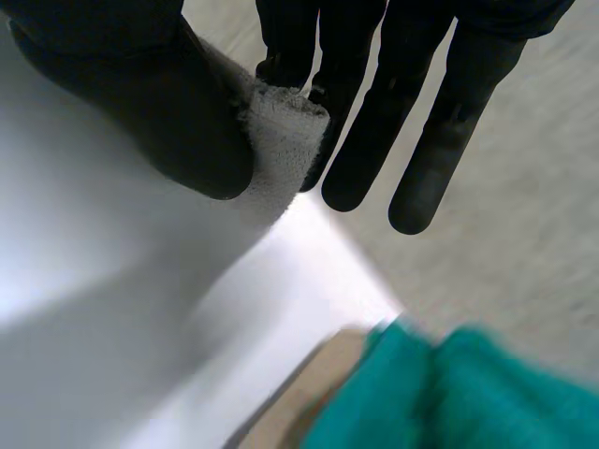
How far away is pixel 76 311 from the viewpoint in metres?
0.215

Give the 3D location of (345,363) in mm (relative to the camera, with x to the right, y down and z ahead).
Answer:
(37, 106, 275)

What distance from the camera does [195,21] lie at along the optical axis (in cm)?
60.7

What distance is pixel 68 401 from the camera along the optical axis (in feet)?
0.614

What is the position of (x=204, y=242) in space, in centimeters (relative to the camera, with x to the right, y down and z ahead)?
(-8.3, 1.9, 33.5)

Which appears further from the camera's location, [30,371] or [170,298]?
[170,298]

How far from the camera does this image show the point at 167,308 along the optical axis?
26.3cm

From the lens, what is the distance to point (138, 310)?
0.245 m

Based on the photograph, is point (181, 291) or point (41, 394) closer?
point (41, 394)

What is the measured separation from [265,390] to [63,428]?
14.3 cm

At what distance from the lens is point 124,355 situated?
221 mm

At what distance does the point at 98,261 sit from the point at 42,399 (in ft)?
0.293

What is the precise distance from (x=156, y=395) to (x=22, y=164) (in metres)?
0.177

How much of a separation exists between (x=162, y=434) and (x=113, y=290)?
9.3 cm

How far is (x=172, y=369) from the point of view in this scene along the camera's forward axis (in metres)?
0.240

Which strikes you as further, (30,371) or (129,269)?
(129,269)

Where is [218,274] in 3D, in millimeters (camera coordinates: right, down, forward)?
(-68, 47, 324)

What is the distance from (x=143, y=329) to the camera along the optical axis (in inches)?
9.45

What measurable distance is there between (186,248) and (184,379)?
0.110 metres

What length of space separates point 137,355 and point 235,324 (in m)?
0.092

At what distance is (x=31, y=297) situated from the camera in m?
0.201
